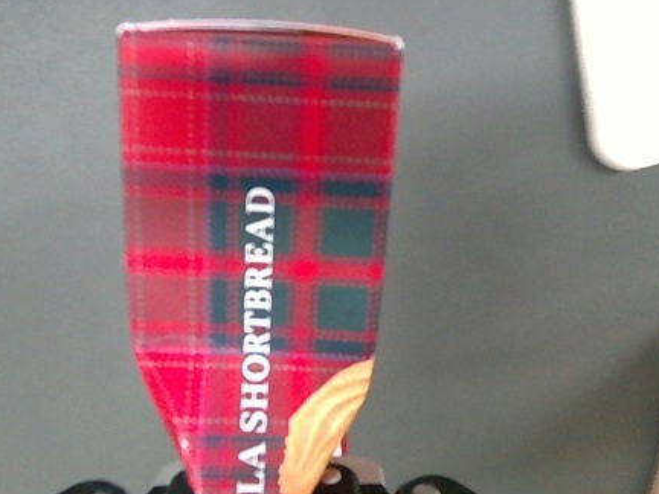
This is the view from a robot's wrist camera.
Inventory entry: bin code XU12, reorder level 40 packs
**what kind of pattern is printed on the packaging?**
Red and dark green tartan plaid

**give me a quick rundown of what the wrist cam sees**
A red tartan shortbread package stands out in the middle, with white lettering running up its side and a picture of a biscuit near the bottom. Black gripper parts show along the bottom edge. The background is plain grey, with a white rounded object partly in view at the top right.

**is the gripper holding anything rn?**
Looks like it's holding the shortbread package

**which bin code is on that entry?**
The bin code is XU12.

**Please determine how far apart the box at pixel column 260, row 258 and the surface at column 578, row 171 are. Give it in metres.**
approx. 0.431 meters

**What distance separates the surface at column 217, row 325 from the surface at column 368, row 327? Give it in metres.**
approx. 0.023 meters

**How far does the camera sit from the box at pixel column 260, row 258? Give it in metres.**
approx. 0.087 meters

